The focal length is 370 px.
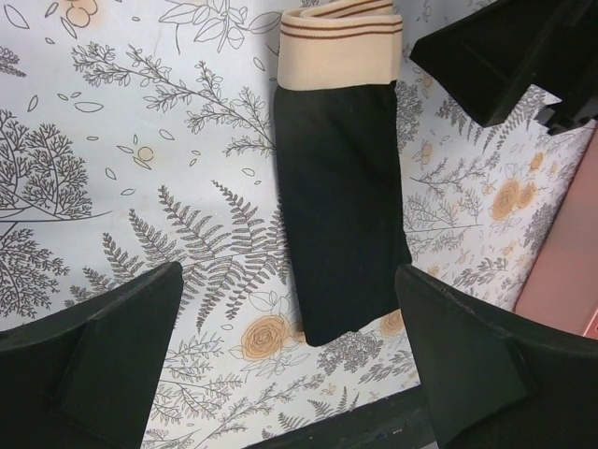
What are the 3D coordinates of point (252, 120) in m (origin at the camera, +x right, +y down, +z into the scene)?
(-0.022, -0.061, 0.206)

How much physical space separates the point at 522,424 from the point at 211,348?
213mm

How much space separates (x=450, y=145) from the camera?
0.304 metres

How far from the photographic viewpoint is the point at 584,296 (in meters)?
0.426

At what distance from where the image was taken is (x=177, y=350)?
238mm

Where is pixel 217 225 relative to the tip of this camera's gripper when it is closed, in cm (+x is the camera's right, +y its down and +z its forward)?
(-4.3, -1.9, 7.0)

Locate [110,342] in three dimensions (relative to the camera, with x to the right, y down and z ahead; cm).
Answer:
(-4.6, 2.9, 9.3)

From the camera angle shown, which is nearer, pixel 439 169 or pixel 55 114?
pixel 55 114

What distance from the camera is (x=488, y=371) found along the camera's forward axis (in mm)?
81

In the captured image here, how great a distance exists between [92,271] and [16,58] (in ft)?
0.336

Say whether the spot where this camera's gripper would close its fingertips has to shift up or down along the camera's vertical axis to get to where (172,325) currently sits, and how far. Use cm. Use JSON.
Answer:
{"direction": "down", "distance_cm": 1.9}

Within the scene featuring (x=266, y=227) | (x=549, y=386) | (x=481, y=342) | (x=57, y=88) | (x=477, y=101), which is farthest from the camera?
(x=266, y=227)

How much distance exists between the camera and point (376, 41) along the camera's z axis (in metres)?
0.195

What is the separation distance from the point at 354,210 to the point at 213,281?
0.104 metres

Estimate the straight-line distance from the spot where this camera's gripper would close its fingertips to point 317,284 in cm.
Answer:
11.7

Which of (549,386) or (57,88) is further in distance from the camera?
(57,88)

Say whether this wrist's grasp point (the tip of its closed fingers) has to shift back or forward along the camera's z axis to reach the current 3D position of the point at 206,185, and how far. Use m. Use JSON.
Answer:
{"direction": "forward", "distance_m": 0.057}

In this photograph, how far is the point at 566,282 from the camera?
17.50 inches

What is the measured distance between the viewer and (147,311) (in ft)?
0.376

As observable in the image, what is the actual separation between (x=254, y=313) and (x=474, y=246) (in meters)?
0.255

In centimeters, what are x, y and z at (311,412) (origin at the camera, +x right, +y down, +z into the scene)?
(1.9, 17.4, 34.5)

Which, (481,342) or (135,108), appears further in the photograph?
(135,108)

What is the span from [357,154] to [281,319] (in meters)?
0.134

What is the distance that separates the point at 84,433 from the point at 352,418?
0.362m

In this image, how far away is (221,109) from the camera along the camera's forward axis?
195 millimetres

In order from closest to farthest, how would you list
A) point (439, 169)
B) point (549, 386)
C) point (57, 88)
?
point (549, 386) < point (57, 88) < point (439, 169)

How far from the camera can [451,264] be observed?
37.5cm
